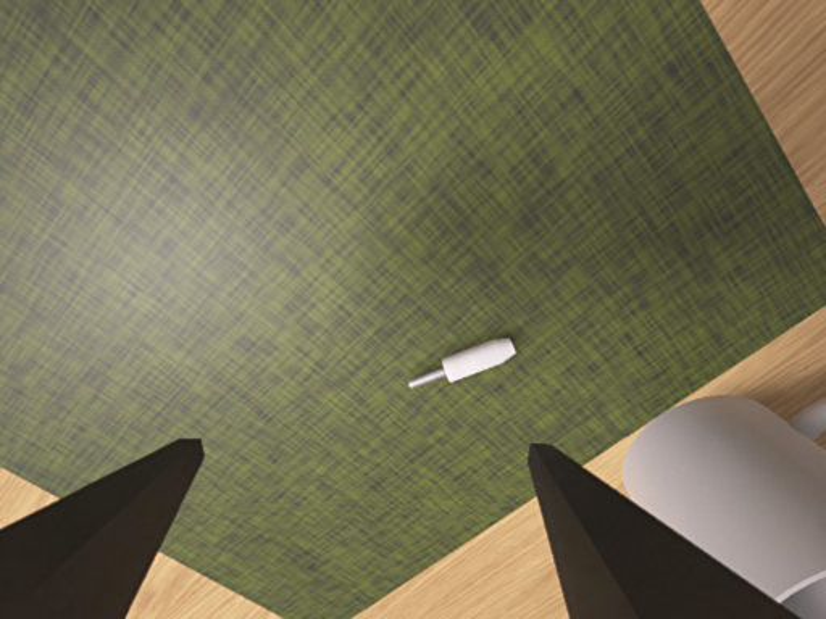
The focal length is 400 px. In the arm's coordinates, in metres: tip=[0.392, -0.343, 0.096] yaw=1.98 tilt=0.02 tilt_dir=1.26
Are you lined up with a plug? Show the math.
Plug: at (468, 361)
Where the gripper would land: (381, 325)
Error right in the picture ≈ 0.037 m
Error up in the picture ≈ -0.012 m
Picture right, in the arm's axes = (cos(yaw), sin(yaw)) = (cos(1.98), sin(1.98)) = (-0.398, 0.917)
Picture up, in the arm's axes = (-sin(yaw), cos(yaw)) = (-0.917, -0.398)
Move = error right × picture right + error up × picture up = 0.037 × (-0.398, 0.917) + (-0.012) × (-0.917, -0.398) = (-0.004, 0.039) m
New position = tip + move = (0.392, -0.343) + (-0.004, 0.039) = (0.388, -0.304) m
Distance to move = √((-0.004)² + 0.039²) = 0.039 m
Lined up (within 0.02 m)? 0.039 ≥ 0.02, so no
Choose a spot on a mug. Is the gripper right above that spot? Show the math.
Mug: at (741, 490)
Where the gripper would land: (381, 325)
Error right in the picture ≈ 0.138 m
Error up in the picture ≈ -0.046 m
Picture right, in the arm's axes = (cos(yaw), sin(yaw)) = (cos(1.98), sin(1.98)) = (-0.398, 0.917)
Picture up, in the arm's axes = (-sin(yaw), cos(yaw)) = (-0.917, -0.398)
Move = error right × picture right + error up × picture up = 0.138 × (-0.398, 0.917) + (-0.046) × (-0.917, -0.398) = (-0.013, 0.145) m
New position = tip + move = (0.392, -0.343) + (-0.013, 0.145) = (0.379, -0.198) m
Distance to move = √((-0.013)² + 0.145²) = 0.146 m
Lined up (within 0.02 m)? 0.146 ≥ 0.02, so no
